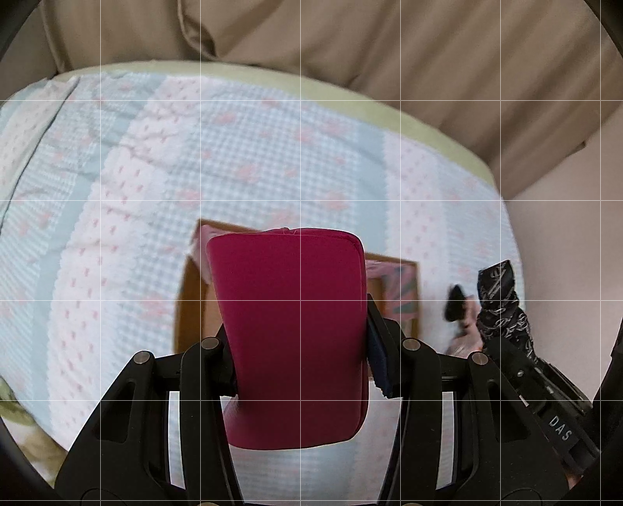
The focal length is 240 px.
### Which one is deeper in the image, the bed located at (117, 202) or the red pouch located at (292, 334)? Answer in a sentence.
For the red pouch located at (292, 334) versus the bed located at (117, 202), the deeper object is the bed.

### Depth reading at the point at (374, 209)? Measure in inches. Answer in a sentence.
Relative to the camera, the point at (374, 209) sits at a depth of 17.3 in.

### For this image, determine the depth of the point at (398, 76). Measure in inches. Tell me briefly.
The point at (398, 76) sits 20.6 in from the camera.

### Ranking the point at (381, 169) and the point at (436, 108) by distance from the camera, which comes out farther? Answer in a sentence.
Of the point at (381, 169) and the point at (436, 108), the one sitting further away is the point at (436, 108).

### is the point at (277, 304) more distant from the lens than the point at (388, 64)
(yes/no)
no

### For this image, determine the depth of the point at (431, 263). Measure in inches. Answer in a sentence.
From where the picture was taken, the point at (431, 263) is about 17.3 in away.

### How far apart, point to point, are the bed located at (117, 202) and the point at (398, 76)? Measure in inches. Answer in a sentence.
Taking depth into account, the bed located at (117, 202) and the point at (398, 76) are 28.8 in apart.

